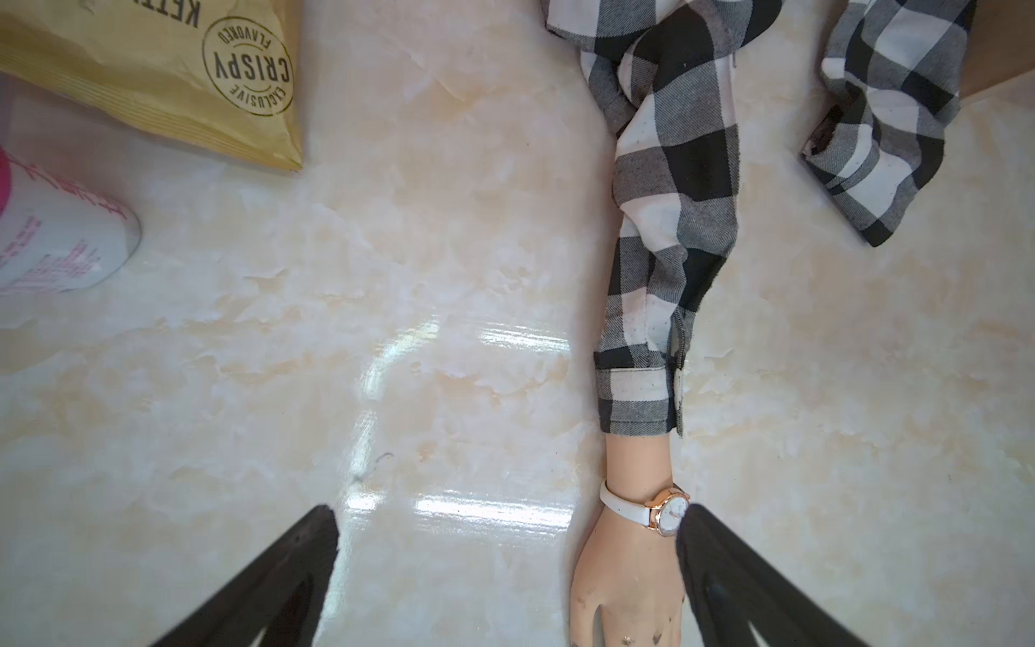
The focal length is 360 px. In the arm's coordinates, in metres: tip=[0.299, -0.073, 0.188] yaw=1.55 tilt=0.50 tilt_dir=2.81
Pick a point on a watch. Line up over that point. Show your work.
Watch: at (666, 513)
Going straight down, the gripper lands at: (475, 393)
Error right in the image ≈ 0.127 m
Error up in the image ≈ -0.072 m
Image right, in the arm's axes = (cos(yaw), sin(yaw)) = (cos(1.55), sin(1.55)) = (0.021, 1.000)
Image up, in the arm's axes = (-sin(yaw), cos(yaw)) = (-1.000, 0.021)
Move = error right × image right + error up × image up = 0.127 × (0.021, 1.000) + (-0.072) × (-1.000, 0.021) = (0.075, 0.125) m
Goal = tip + move = (0.299, -0.073) + (0.075, 0.125) = (0.374, 0.052) m
Length of the move = √(0.075² + 0.125²) = 0.146 m
Lined up before moving (within 0.02 m)? 0.146 ≥ 0.02, so no
